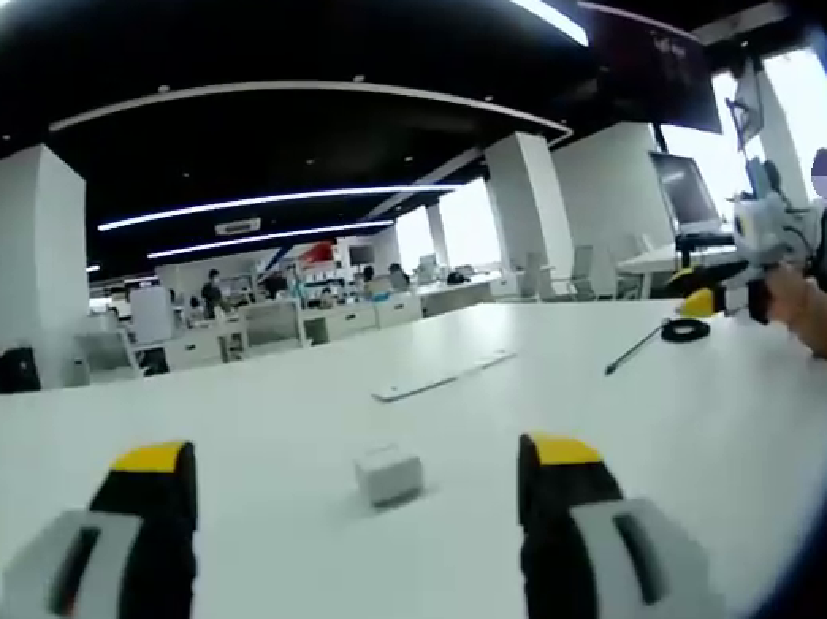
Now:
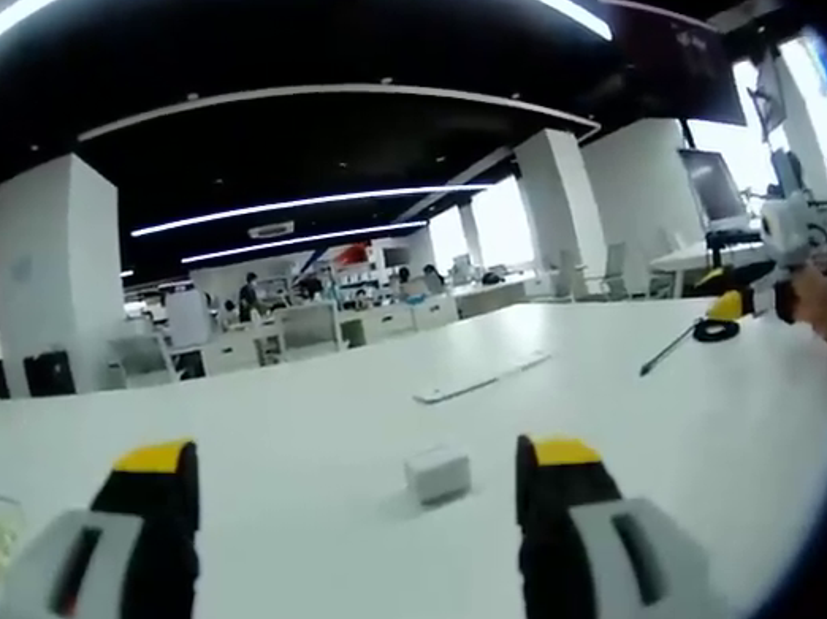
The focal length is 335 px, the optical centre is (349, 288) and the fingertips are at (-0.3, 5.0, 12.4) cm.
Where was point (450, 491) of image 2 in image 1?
[403, 492]
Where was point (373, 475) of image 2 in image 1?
[327, 475]
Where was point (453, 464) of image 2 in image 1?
[405, 465]
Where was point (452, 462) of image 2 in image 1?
[403, 463]
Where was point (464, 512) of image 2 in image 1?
[419, 514]
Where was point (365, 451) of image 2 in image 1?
[319, 450]
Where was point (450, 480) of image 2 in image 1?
[402, 481]
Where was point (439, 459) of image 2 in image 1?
[390, 460]
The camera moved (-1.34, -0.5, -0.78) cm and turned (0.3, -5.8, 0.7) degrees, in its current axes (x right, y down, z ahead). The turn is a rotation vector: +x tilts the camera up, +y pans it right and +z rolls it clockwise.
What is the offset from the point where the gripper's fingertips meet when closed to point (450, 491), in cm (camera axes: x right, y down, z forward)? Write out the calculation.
Match in image 1: (403, 492)
Lens distortion: too large to triangulate
Estimated depth ~ 23.4 cm
Right of the camera ~ 8.5 cm
Down from the camera ~ 17.1 cm
From the fingertips = (right, down, depth) - fingertips = (8.5, 17.1, 23.4) - (-0.3, 5.0, 12.4) = (8.8, 12.1, 11.0) cm
Between the fingers? no
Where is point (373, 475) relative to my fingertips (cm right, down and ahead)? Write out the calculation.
Match in image 1: (327, 475)
Lens distortion: too large to triangulate
Estimated depth ~ 29.2 cm
Right of the camera ~ 2.3 cm
Down from the camera ~ 18.5 cm
From the fingertips = (right, down, depth) - fingertips = (2.3, 18.5, 29.2) - (-0.3, 5.0, 12.4) = (2.6, 13.5, 16.8) cm
Between the fingers? no
